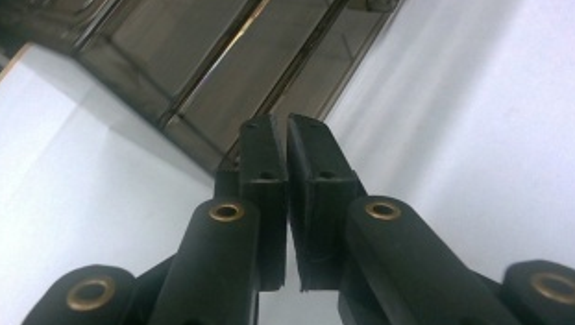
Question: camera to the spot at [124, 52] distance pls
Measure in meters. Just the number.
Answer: 0.095

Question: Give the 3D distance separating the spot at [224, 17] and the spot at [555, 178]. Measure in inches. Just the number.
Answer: 4.6

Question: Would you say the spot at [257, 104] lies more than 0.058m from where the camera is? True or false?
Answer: true

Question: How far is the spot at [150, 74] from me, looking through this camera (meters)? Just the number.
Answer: 0.104

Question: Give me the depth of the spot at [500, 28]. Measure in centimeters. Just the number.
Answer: 17.1

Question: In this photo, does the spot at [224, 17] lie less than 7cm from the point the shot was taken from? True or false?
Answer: false

